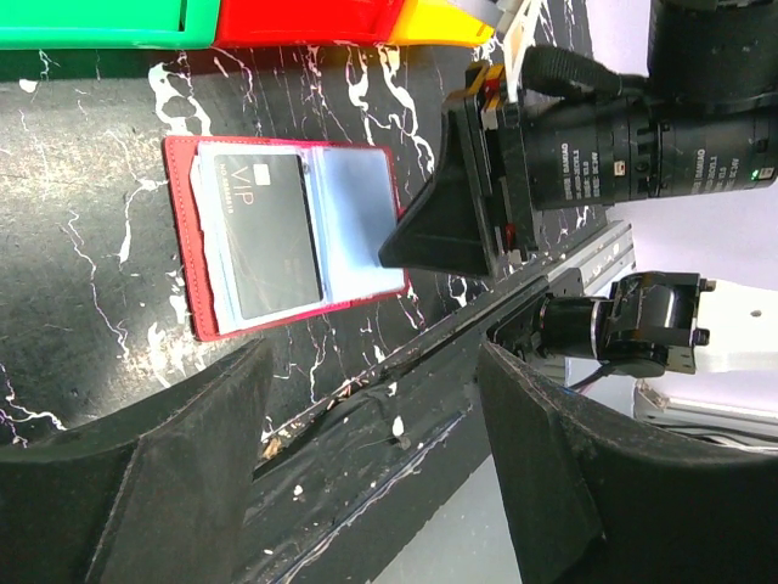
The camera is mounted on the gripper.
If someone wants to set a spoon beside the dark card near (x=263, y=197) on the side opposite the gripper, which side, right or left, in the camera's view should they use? Left
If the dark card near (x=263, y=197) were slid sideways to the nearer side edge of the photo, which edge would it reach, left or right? Left
